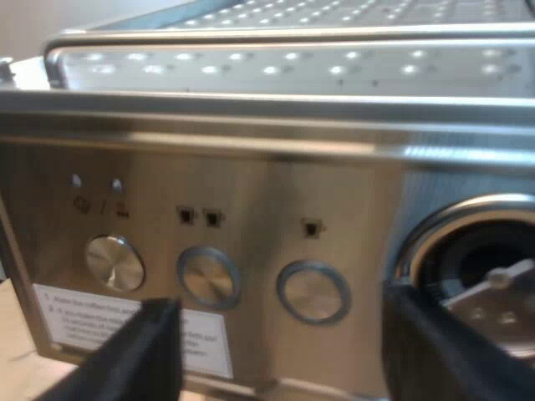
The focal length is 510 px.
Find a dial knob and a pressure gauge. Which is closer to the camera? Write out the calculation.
Dial knob: pixel (114, 261), depth ≈ 14.8 cm
Pressure gauge: pixel (481, 267), depth ≈ 11.6 cm
Compare the depths: 11.6 < 14.8
Answer: pressure gauge
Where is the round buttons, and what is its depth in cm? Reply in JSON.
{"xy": [209, 276], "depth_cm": 13.9}
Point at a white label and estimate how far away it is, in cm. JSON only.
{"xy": [82, 319], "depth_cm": 16.6}
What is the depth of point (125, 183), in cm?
13.3
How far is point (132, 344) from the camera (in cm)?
8.8
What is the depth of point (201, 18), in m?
0.241
